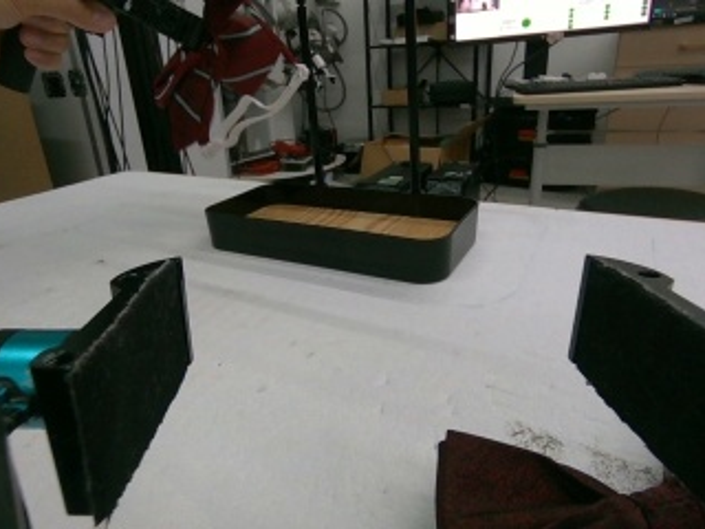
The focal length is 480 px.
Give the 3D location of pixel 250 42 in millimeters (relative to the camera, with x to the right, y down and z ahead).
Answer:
(-79, -171, 364)

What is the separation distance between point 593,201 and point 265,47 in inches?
40.11

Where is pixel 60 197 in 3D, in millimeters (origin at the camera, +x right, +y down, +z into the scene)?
(-359, -83, 569)

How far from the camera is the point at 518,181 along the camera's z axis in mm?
2788

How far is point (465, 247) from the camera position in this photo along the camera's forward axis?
1.086 ft

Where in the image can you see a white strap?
(250, 104)

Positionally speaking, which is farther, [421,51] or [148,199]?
[421,51]

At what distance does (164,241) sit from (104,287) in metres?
0.090

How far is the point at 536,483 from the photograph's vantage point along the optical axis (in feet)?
0.463

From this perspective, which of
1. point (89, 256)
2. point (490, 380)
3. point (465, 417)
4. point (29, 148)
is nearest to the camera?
point (465, 417)

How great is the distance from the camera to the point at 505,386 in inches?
8.20

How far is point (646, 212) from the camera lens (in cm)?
105.9

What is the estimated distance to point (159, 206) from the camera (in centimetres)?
50.6

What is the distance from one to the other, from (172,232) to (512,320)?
0.299m

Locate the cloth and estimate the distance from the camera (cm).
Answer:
(536, 486), 14.1 cm

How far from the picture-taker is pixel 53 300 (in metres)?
0.304

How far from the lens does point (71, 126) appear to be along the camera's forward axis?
6.665 feet

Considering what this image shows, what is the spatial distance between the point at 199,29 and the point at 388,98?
2917 mm

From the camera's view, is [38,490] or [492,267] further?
[492,267]
